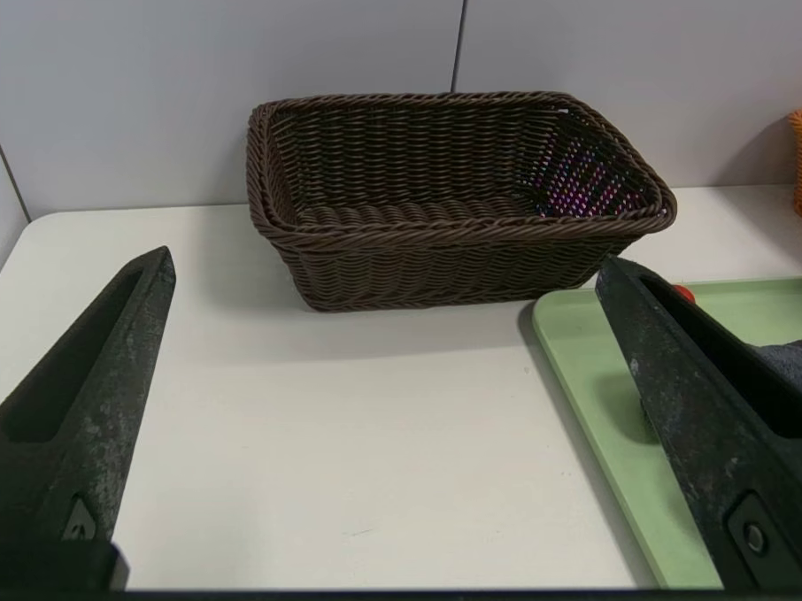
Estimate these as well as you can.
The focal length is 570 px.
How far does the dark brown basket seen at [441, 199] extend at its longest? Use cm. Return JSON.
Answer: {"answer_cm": 29.2}
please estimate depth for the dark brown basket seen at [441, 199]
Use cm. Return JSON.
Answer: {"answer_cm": 54.9}
